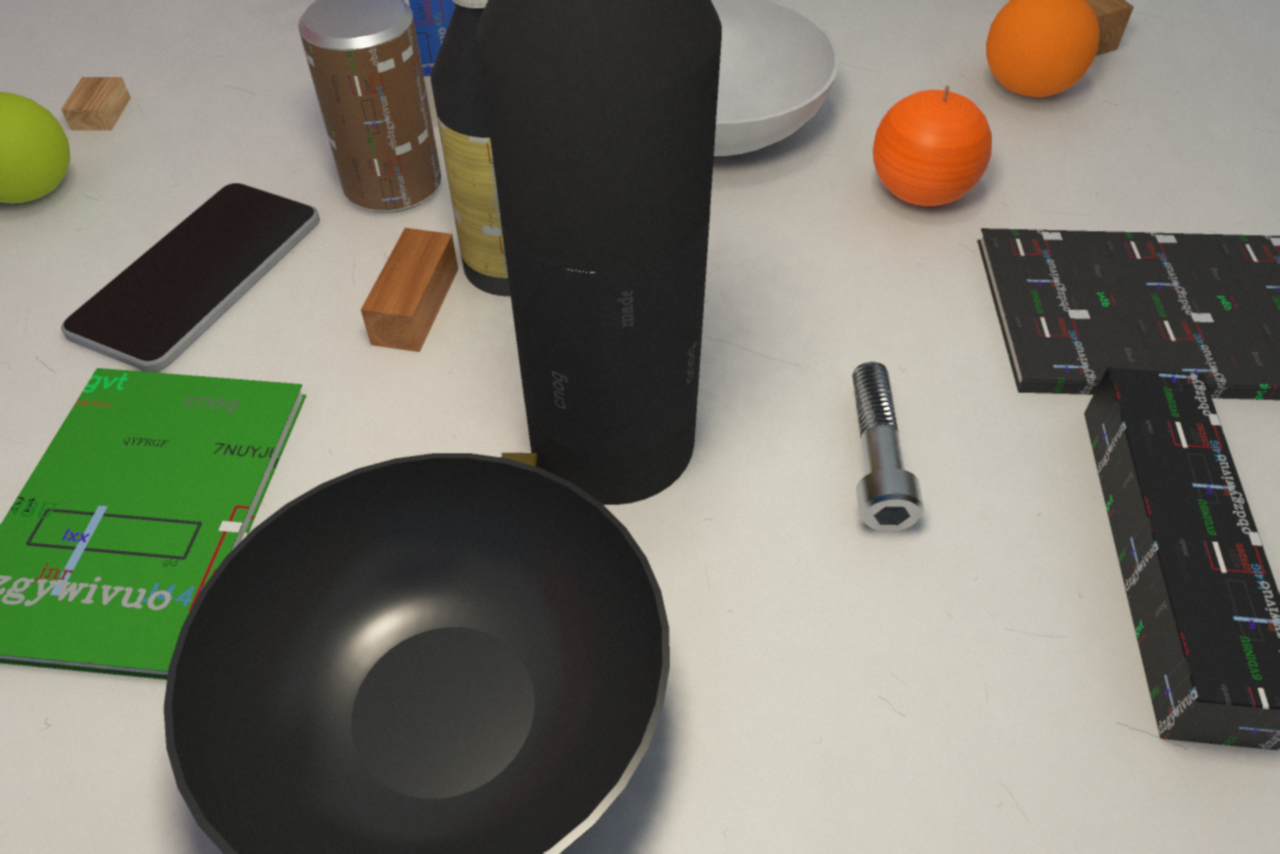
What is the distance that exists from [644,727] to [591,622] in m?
0.07

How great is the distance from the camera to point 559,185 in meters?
0.37

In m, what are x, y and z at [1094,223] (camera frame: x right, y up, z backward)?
(0.295, 0.132, -0.658)

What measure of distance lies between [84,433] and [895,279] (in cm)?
46.7

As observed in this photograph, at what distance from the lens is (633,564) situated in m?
0.43

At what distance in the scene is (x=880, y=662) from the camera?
45.7cm

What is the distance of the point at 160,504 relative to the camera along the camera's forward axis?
50.1 cm

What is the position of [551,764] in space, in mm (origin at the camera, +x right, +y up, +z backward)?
(-37, -140, -419)

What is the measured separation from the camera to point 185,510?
499 mm

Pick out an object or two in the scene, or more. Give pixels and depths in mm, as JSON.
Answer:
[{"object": "phone", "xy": [190, 277], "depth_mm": 611}, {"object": "bolt", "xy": [882, 457], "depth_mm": 502}]

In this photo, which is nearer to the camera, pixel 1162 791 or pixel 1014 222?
pixel 1162 791

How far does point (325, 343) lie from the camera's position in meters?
0.59

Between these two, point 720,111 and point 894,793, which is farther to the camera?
point 720,111

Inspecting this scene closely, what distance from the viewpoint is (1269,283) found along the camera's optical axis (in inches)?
23.84

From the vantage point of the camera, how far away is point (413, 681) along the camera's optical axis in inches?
17.59

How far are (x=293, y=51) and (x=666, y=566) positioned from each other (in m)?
0.55

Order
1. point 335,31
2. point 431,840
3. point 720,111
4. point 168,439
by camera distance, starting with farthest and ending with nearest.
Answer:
1. point 720,111
2. point 335,31
3. point 168,439
4. point 431,840

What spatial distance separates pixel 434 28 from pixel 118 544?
389 millimetres
